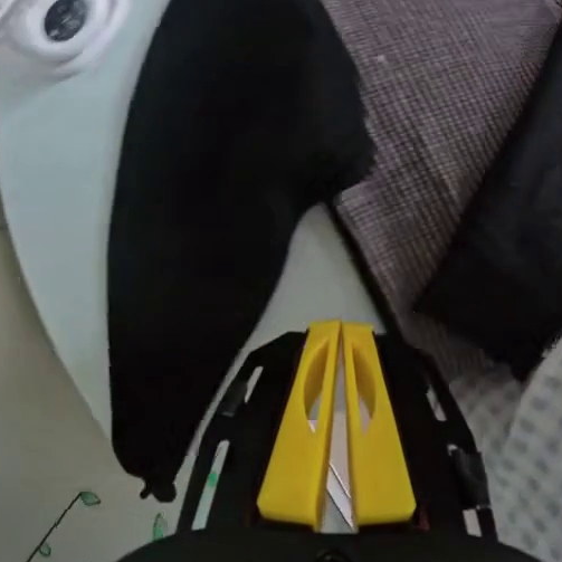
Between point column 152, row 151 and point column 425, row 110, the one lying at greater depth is point column 152, row 151.
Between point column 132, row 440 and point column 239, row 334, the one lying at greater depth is point column 132, row 440.
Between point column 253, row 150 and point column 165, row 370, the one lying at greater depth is point column 165, row 370.
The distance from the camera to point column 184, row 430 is 27.2 cm.
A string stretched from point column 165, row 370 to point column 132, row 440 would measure 10.9 cm.
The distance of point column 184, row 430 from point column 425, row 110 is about 32.9 cm.
